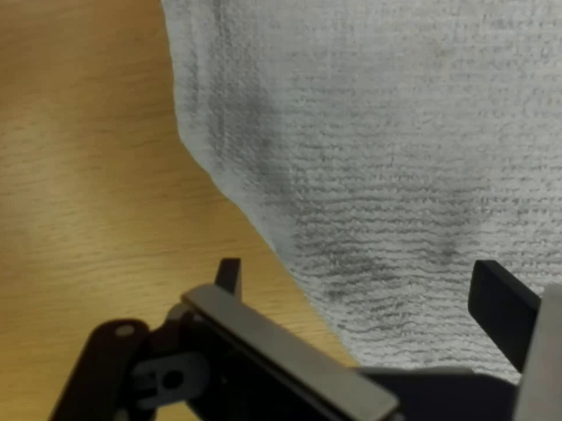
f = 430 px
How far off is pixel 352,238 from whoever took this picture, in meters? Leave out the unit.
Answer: 0.183
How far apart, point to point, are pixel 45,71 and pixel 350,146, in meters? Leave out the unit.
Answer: 0.124
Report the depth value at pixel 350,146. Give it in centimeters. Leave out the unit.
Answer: 16.8
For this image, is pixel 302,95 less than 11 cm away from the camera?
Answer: nope
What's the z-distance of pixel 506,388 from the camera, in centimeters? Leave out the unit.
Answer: 9.0
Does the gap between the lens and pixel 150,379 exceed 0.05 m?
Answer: yep
